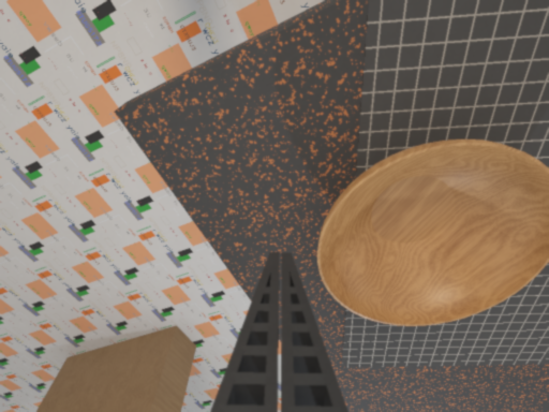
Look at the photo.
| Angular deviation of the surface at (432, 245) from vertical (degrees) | 59 deg |
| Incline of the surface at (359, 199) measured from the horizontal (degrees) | 36 deg |
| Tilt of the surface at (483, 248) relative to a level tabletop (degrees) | 40 deg |
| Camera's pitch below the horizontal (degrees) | 56 deg |
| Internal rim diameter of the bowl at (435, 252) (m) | 0.16 m |
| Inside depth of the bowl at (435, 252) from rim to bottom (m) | 0.05 m |
